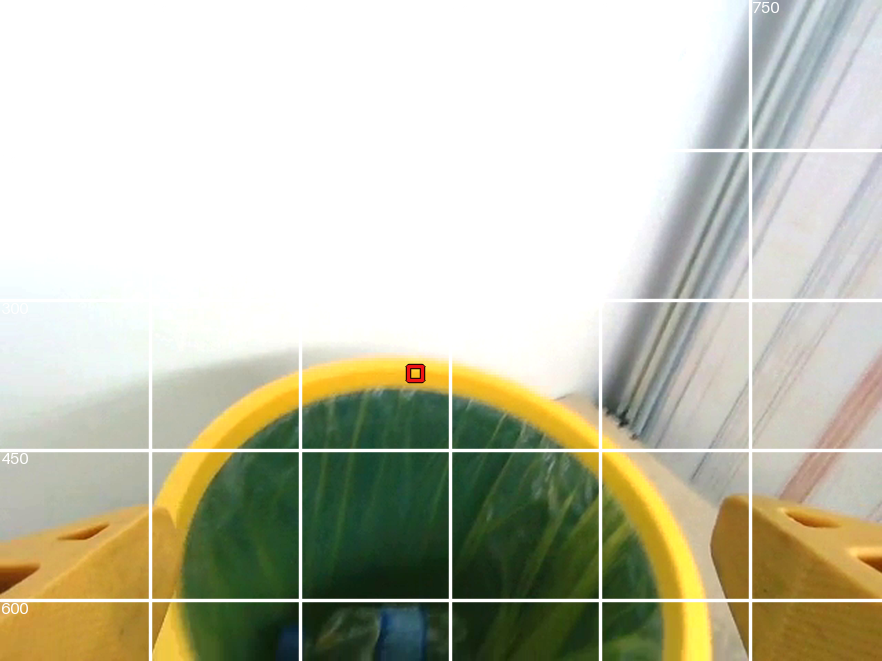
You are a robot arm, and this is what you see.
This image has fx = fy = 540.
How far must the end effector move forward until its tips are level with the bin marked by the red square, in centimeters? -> 26.2
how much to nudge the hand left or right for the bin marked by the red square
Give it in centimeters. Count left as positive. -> +1.7
